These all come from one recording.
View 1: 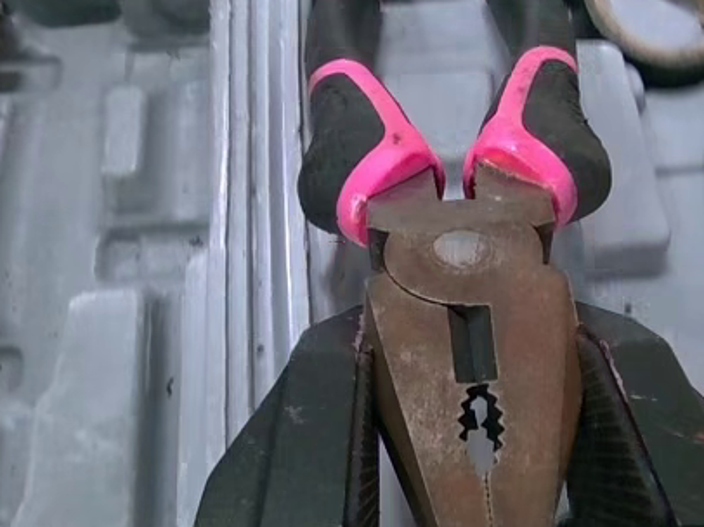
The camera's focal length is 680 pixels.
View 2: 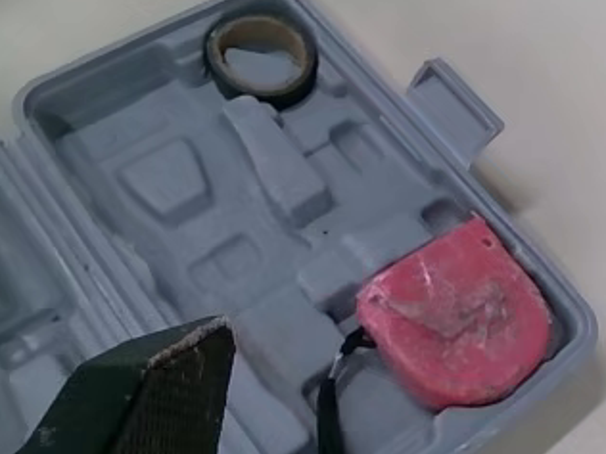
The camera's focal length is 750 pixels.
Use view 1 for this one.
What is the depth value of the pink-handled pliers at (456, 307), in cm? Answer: 8.0 cm.
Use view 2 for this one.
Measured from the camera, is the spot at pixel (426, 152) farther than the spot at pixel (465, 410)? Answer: Yep.
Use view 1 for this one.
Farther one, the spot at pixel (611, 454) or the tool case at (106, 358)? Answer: The tool case at (106, 358).
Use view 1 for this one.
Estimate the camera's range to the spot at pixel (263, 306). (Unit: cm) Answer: 13.4 cm.
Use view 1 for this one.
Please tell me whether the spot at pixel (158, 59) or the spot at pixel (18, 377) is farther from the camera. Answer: The spot at pixel (158, 59).
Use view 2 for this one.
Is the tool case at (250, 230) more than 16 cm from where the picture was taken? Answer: Yep.
